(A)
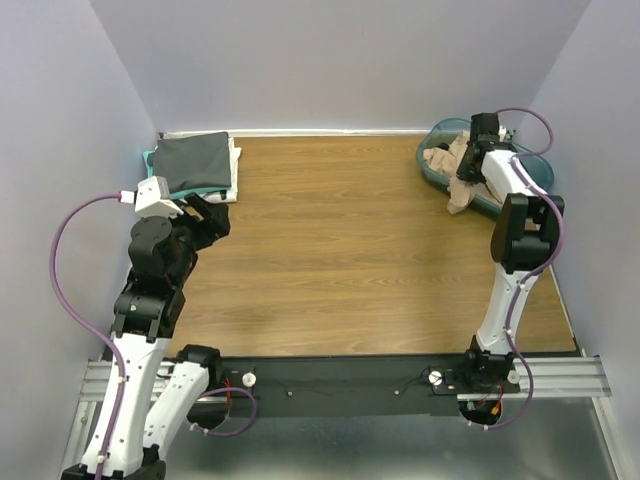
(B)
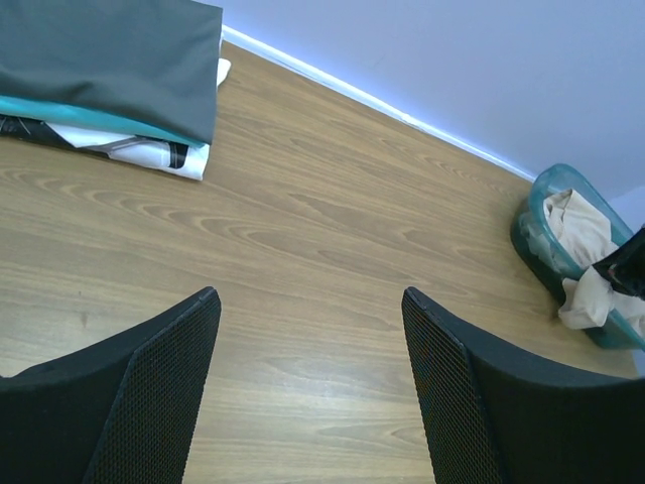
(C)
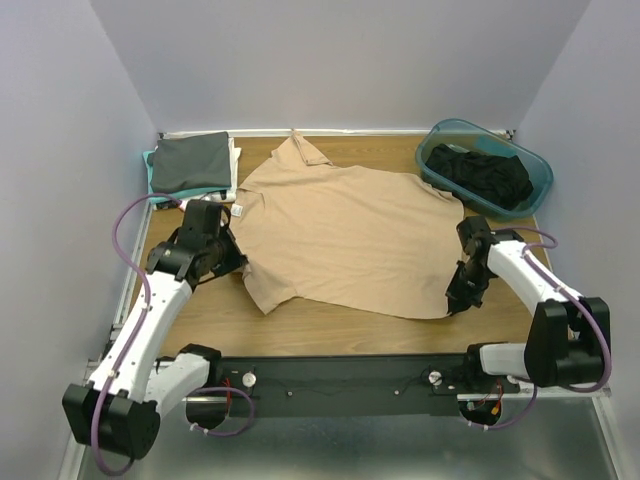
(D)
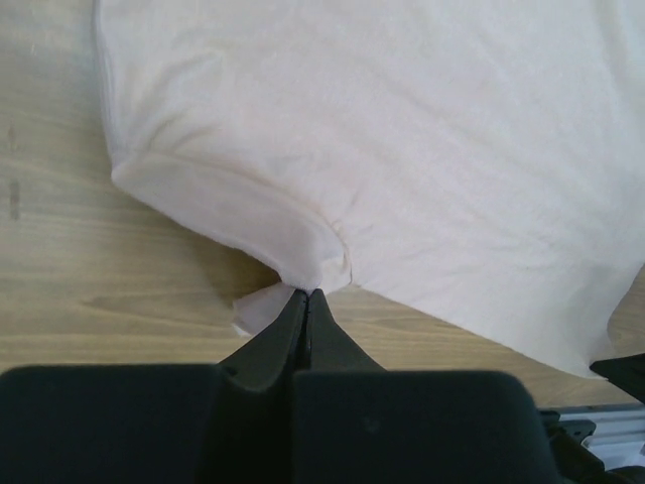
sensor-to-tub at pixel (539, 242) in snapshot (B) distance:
26 inches
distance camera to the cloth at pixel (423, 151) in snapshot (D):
13 inches
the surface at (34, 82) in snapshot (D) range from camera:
8 inches
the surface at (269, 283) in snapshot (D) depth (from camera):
12 inches
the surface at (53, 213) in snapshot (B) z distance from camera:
15 inches
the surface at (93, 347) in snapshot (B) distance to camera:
4 inches
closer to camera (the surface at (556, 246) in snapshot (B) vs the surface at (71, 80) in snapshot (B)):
the surface at (71, 80) in snapshot (B)
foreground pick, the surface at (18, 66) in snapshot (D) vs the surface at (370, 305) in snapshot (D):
the surface at (18, 66) in snapshot (D)
